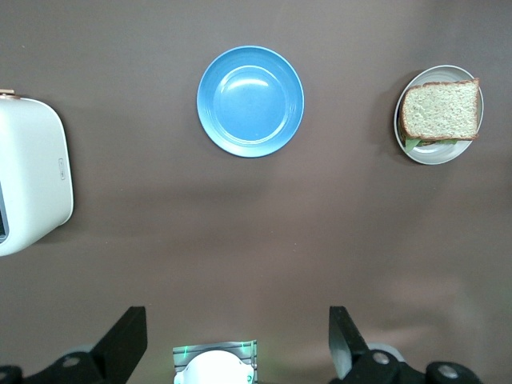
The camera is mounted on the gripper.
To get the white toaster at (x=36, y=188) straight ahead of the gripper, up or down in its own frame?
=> Up
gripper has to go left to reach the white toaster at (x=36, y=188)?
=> Yes
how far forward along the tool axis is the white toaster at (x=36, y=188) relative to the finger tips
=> 304 mm
